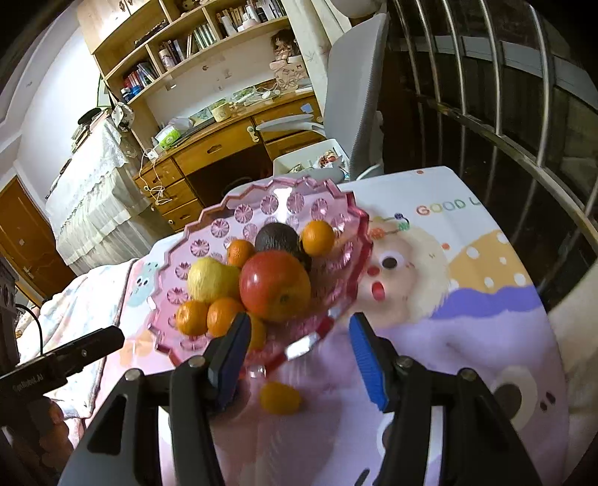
- the red apple located at (275, 286) distance to camera (cm): 19.0
- the surface at (364, 334) distance to camera (cm): 9.6
- the small orange fruit located at (280, 398) distance to camera (cm): 16.7
- the dark avocado located at (277, 236) distance to camera (cm): 25.4
- the yellow pear located at (211, 279) distance to camera (cm): 22.7
